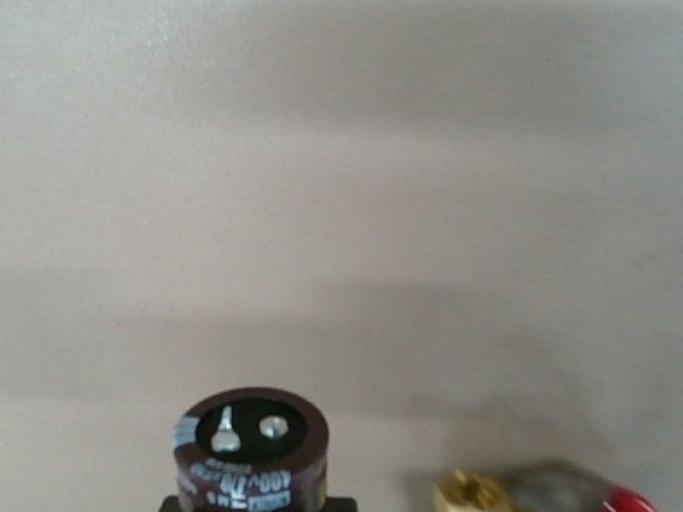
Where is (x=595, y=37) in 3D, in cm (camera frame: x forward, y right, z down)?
(20.6, 7.4, -6.4)

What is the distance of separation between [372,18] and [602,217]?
0.097m

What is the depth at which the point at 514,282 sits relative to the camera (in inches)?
9.01

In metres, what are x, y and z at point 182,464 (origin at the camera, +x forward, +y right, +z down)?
(0.120, -0.029, 0.039)

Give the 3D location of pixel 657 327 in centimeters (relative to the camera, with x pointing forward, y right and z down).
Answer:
(23.5, 10.8, 2.5)

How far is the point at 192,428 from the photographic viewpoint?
12.7 centimetres

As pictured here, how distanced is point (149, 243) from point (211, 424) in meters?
0.107

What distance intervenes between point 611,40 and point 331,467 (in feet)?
0.564

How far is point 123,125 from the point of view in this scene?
211 mm

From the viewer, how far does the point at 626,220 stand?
223mm

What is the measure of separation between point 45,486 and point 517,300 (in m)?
0.194

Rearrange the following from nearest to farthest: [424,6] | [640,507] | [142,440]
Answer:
[424,6] < [640,507] < [142,440]

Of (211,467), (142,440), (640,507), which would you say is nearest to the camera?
(211,467)

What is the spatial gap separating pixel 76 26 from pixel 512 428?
0.654 ft

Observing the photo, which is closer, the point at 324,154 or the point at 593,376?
the point at 324,154

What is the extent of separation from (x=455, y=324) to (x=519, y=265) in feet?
0.095

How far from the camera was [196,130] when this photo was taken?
212 mm

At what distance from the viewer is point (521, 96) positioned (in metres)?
0.211

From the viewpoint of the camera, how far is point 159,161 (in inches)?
8.45

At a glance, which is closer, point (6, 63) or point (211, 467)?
point (211, 467)

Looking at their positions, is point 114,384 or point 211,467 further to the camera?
point 114,384

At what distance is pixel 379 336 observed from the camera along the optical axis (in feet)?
0.769

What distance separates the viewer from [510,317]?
0.233 meters
